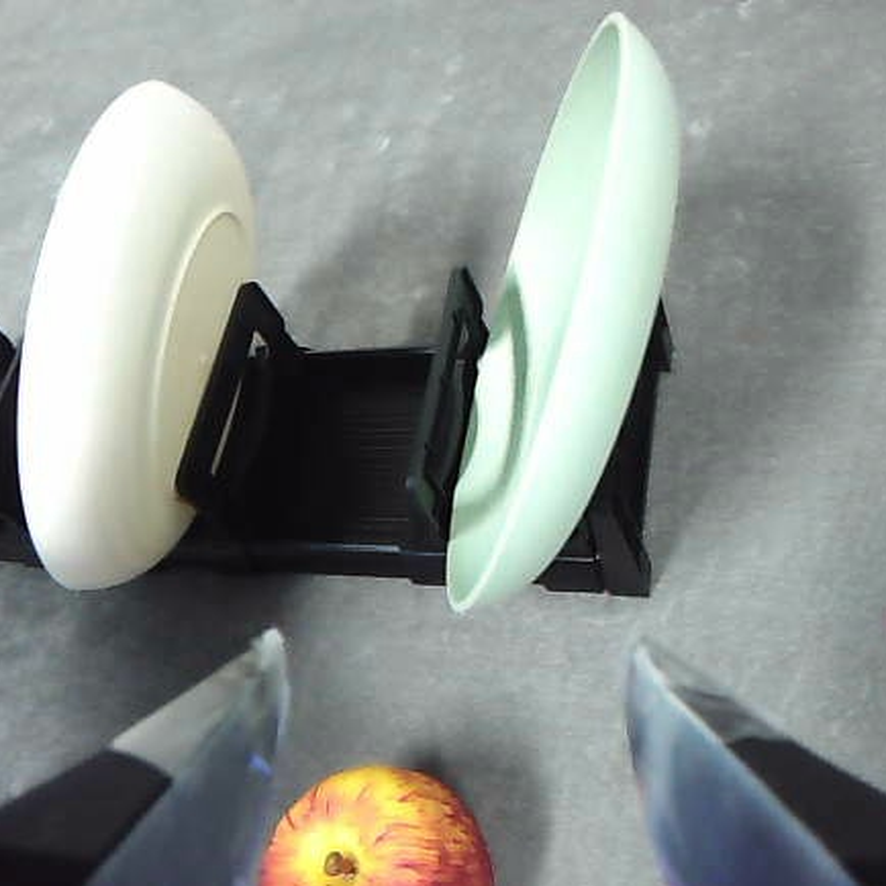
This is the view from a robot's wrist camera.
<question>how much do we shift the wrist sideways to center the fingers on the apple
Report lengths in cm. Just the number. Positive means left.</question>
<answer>+2.3</answer>
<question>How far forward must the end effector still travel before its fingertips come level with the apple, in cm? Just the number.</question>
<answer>11.0</answer>
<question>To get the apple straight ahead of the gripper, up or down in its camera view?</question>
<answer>down</answer>
